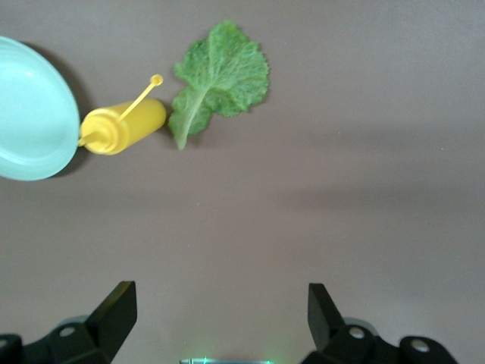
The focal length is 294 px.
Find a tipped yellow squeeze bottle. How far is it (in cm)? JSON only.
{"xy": [124, 127], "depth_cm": 29.7}
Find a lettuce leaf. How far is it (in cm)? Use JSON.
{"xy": [220, 79], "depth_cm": 38.8}
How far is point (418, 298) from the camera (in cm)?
53.6
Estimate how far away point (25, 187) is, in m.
0.48
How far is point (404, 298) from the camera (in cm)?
53.7
